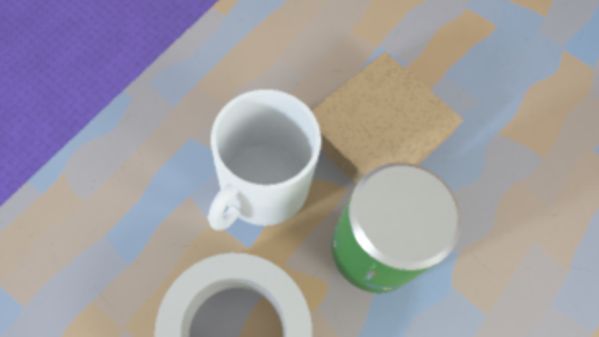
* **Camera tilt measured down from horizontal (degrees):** 69
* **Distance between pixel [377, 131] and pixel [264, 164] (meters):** 0.102
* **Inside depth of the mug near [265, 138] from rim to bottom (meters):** 0.094
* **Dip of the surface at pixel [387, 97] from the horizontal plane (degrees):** 0
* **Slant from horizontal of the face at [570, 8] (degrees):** 0
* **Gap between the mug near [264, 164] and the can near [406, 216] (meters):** 0.034
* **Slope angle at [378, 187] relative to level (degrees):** 0
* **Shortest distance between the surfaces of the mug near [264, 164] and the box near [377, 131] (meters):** 0.019
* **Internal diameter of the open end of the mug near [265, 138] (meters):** 0.073
